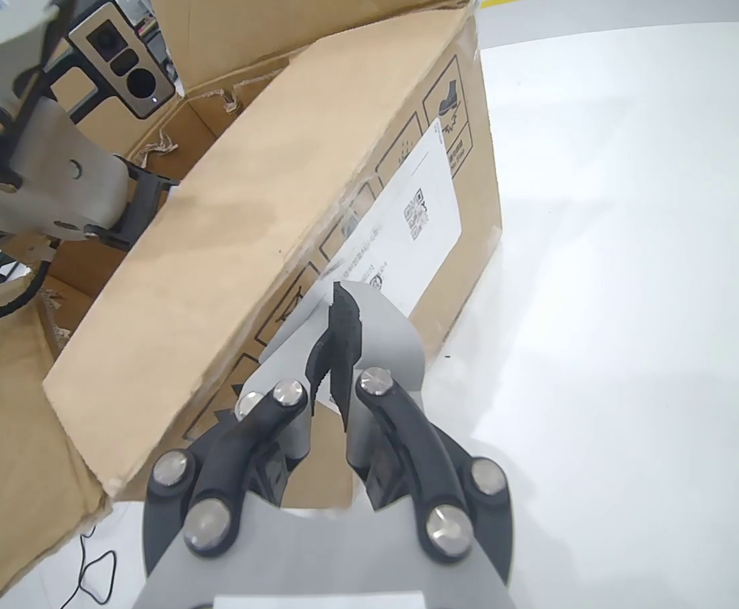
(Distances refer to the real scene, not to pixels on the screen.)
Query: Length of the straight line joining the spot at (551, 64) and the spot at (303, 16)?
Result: about 29.2 cm
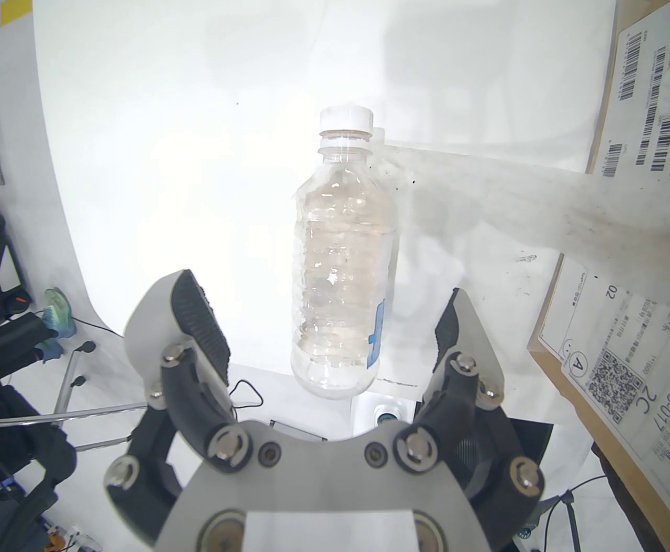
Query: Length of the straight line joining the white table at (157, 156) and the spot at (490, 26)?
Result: about 25.2 cm
